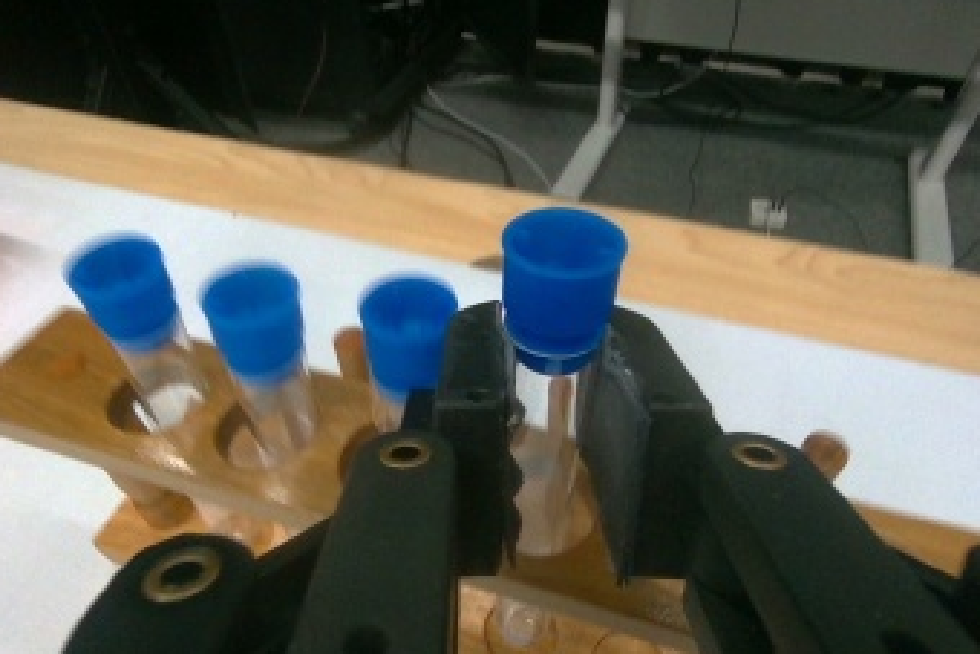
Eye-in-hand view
For my lab report, what is the width of the blue cap at (x=249, y=303)? Report lengths in cm. 1.5 centimetres
How far is the blue cap at (x=249, y=303) from me, looking through this camera? Report lengths in cm. 10.7 centimetres
